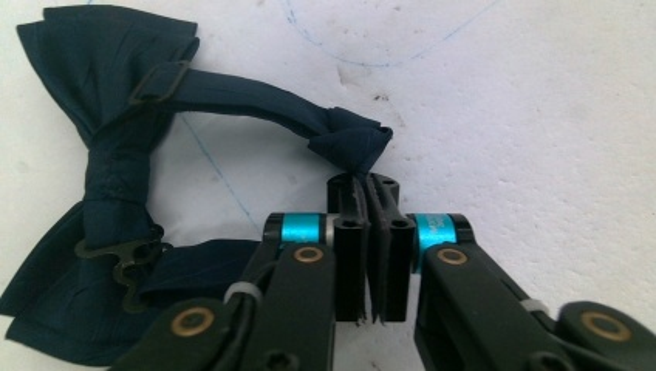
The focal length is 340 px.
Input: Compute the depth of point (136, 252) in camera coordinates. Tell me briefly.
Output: Depth: 95 millimetres.
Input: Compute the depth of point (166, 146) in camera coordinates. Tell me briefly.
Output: Depth: 120 millimetres.
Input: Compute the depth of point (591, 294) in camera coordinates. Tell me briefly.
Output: Depth: 105 millimetres.
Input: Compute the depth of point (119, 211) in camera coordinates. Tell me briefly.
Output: Depth: 93 millimetres.
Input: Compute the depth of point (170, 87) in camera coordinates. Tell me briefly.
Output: Depth: 84 millimetres.
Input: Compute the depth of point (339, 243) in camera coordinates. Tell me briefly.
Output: Depth: 75 millimetres.
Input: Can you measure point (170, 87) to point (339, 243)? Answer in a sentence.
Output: My estimate is 57 millimetres.
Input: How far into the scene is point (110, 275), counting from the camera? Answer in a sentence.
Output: Its depth is about 92 millimetres.
